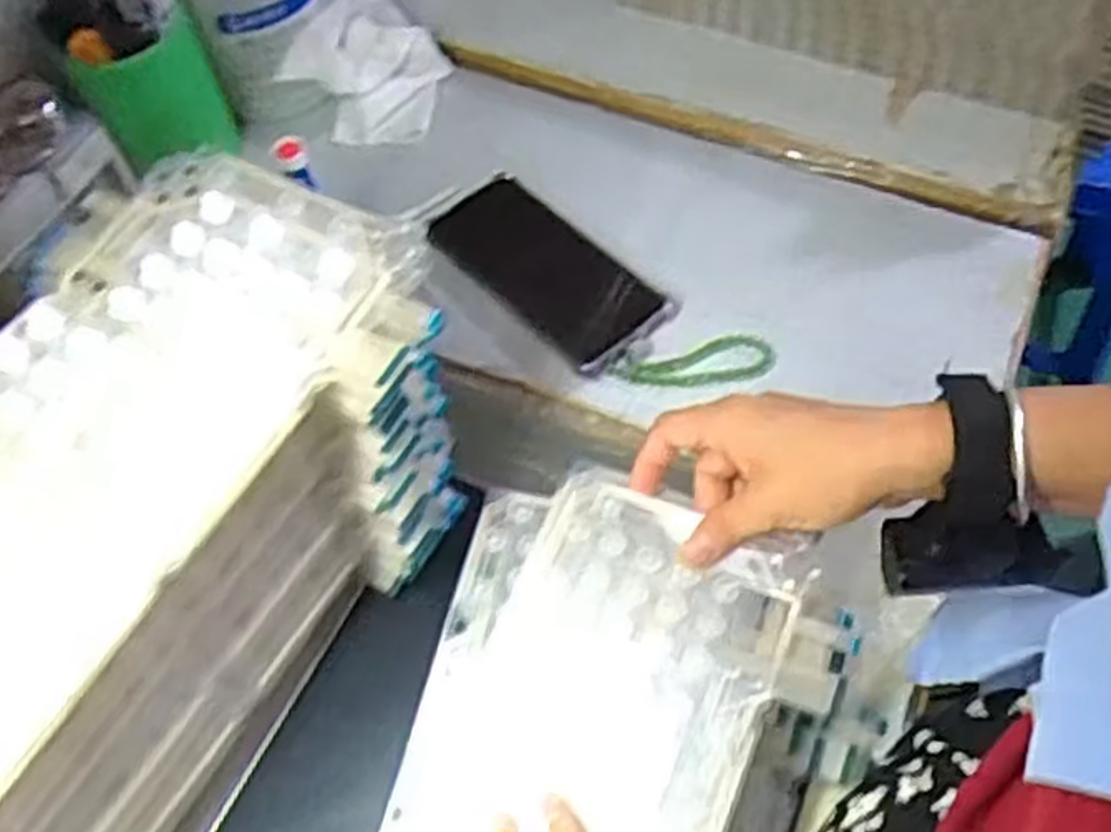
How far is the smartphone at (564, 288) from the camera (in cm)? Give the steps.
Opposite edges: (461, 198), (633, 346)
Physical size across the line of sight ≈ 14.9 cm
Size in the image = √((633 − 461)² + (346 − 198)²) = 227 px
Focal length ≈ 1030 px
Distance from the camera = focal length × physical size ÷ size in the image = 1030 × 14.9 ÷ 227 = 67.6 cm
